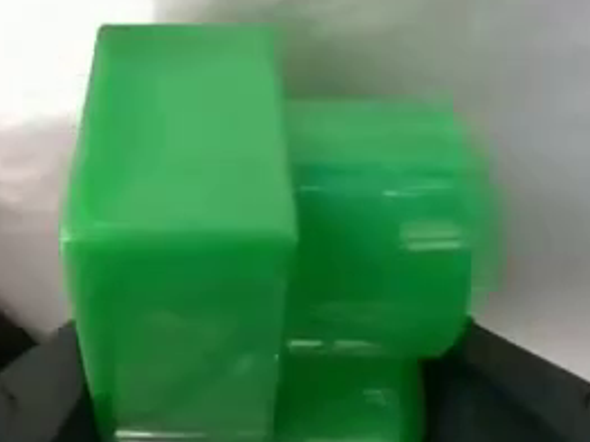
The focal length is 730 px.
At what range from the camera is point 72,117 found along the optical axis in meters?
0.097

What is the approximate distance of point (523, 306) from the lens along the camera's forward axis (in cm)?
11.8

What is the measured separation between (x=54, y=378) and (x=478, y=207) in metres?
0.046

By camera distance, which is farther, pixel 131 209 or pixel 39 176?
pixel 39 176

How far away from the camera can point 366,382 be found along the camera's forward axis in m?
0.084

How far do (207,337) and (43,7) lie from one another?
0.049m

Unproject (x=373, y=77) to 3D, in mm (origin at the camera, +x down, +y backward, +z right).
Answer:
(-18, -93, 9)

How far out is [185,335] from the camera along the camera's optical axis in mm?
64

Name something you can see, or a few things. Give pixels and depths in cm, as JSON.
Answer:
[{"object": "green block", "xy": [259, 328], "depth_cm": 6.5}]

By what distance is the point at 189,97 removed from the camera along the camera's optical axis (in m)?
0.069

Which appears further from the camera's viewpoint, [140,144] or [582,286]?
[582,286]

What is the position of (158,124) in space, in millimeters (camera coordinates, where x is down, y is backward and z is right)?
(-9, -66, -13)

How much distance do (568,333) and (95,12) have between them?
8.6 centimetres

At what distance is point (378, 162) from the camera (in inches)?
2.93

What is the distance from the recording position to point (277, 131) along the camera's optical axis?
6.7 centimetres

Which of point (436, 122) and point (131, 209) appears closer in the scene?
point (131, 209)

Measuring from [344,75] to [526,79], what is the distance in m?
0.021

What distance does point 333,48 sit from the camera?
9.0 cm
